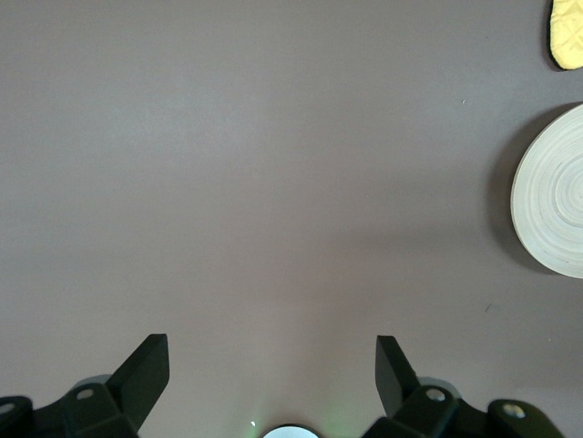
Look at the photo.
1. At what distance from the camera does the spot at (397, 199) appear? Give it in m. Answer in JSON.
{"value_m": 0.622}
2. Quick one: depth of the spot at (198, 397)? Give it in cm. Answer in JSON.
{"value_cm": 71.6}
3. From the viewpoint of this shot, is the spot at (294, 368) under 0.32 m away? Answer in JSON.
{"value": false}
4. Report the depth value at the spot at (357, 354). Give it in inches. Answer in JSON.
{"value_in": 27.0}
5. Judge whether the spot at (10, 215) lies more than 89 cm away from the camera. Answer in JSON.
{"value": false}
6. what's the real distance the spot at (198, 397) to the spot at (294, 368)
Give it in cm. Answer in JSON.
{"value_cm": 20.9}
